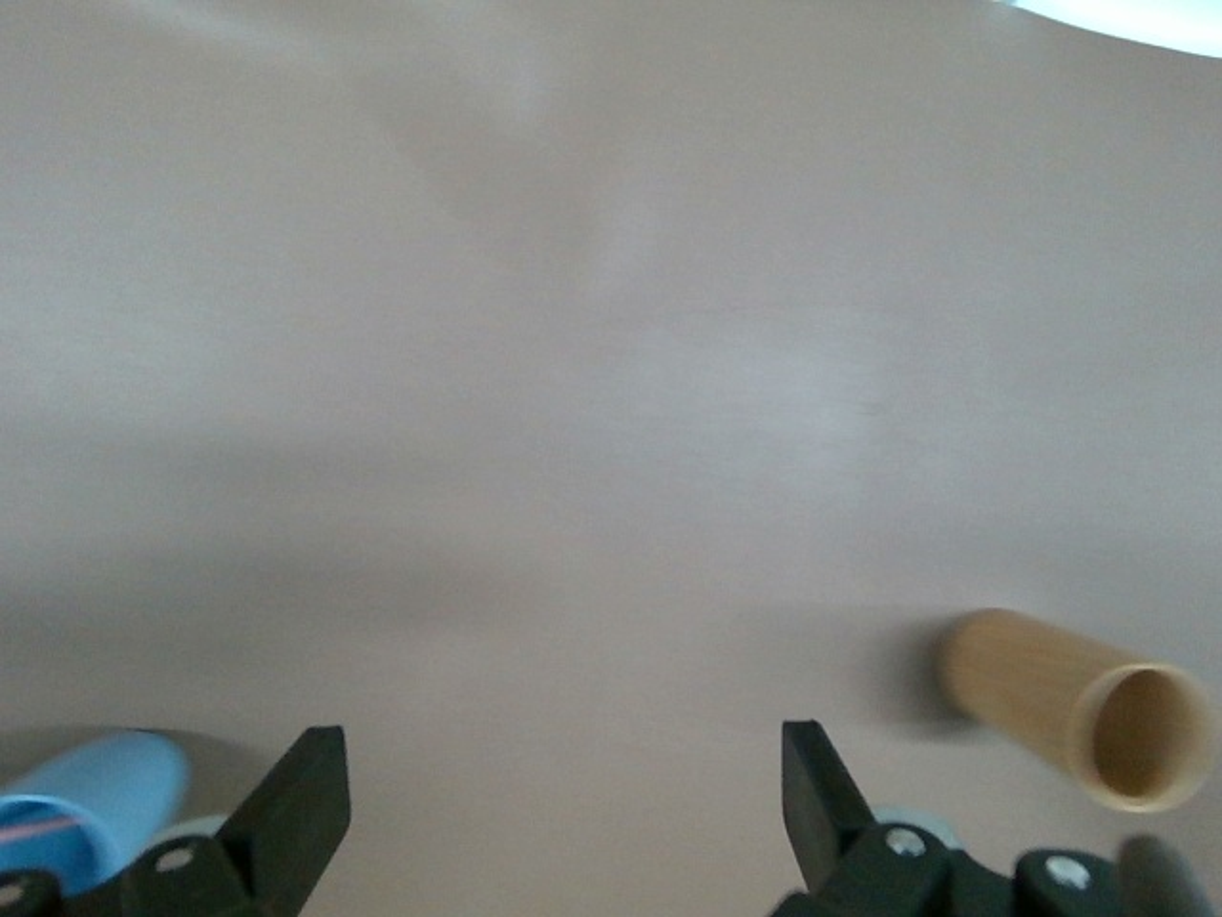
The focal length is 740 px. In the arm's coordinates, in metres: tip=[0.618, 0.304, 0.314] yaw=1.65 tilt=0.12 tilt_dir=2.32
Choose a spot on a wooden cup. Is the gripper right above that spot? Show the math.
Wooden cup: at (1114, 717)
Going straight down, the gripper lands at: (547, 535)
Offset right in the picture ≈ 0.344 m
Offset up in the picture ≈ -0.114 m
Picture right, in the arm's axes = (cos(yaw), sin(yaw)) = (cos(1.65), sin(1.65)) = (-0.079, 0.997)
Picture up, in the arm's axes = (-sin(yaw), cos(yaw)) = (-0.997, -0.079)
Move = offset right × picture right + offset up × picture up = 0.344 × (-0.079, 0.997) + (-0.114) × (-0.997, -0.079) = (0.086, 0.352) m
Goal = tip + move = (0.618, 0.304) + (0.086, 0.352) = (0.704, 0.656) m
Length of the move = √(0.086² + 0.352²) = 0.362 m
Lined up (within 0.02 m)? 0.362 ≥ 0.02, so no
